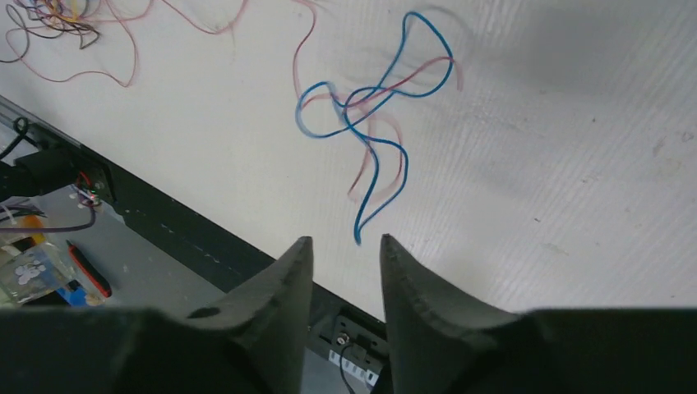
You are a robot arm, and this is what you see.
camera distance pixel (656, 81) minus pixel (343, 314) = -23.1 cm
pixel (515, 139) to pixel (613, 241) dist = 8.8 cm
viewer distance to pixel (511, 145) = 22.1 cm
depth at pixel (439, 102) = 23.2 cm
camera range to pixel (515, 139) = 21.8 cm
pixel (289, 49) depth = 27.0 cm
